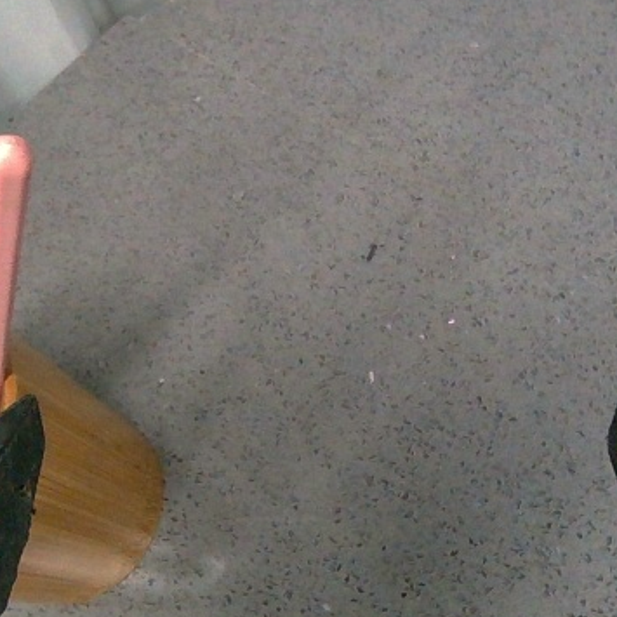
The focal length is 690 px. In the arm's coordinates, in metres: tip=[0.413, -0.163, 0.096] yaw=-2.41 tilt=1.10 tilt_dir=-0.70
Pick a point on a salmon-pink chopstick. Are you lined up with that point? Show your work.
Salmon-pink chopstick: at (7, 162)
Where the gripper would land if it went straight down: (403, 584)
Error right in the picture ≈ -0.047 m
Error up in the picture ≈ 0.041 m
Picture right, in the arm's axes = (cos(yaw), sin(yaw)) = (cos(-2.41), sin(-2.41)) = (-0.744, -0.668)
Picture up, in the arm's axes = (-sin(yaw), cos(yaw)) = (0.668, -0.744)
Move = error right × picture right + error up × picture up = -0.047 × (-0.744, -0.668) + 0.041 × (0.668, -0.744) = (0.062, 0.001) m
New position = tip + move = (0.413, -0.163) + (0.062, 0.001) = (0.475, -0.162) m
Distance to move = √(0.062² + 0.001²) = 0.062 m
Lined up (within 0.02 m)? 0.062 ≥ 0.02, so no
